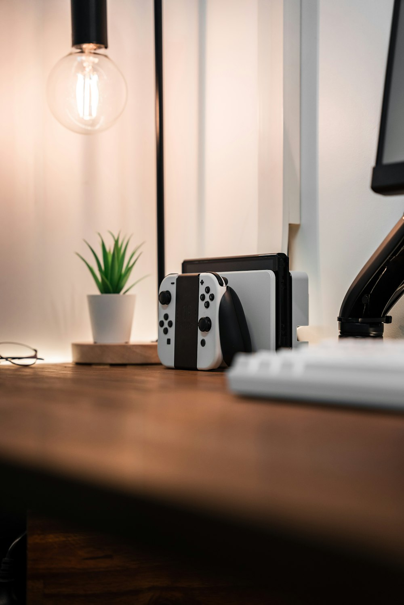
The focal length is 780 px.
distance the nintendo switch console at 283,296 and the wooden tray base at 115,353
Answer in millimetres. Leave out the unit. 225
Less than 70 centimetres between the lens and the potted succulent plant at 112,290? No
